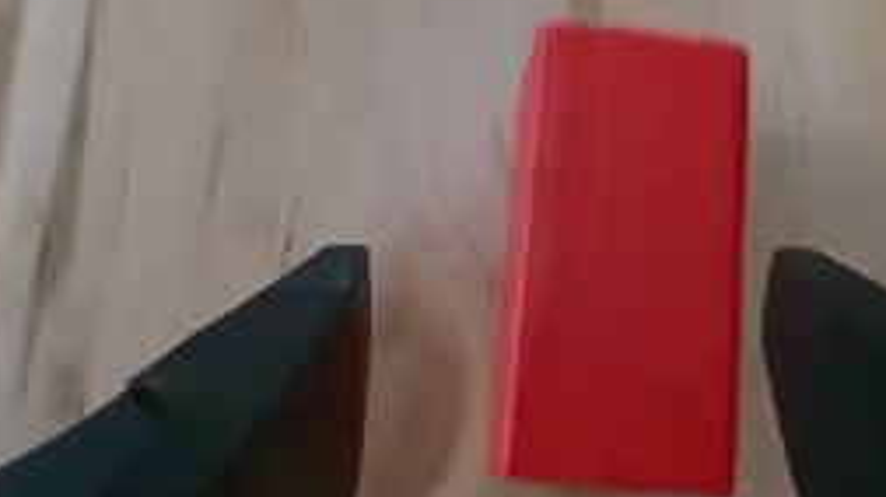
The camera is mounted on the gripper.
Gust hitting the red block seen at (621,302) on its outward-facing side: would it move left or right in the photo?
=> Left
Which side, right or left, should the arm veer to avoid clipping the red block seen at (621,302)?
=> Left
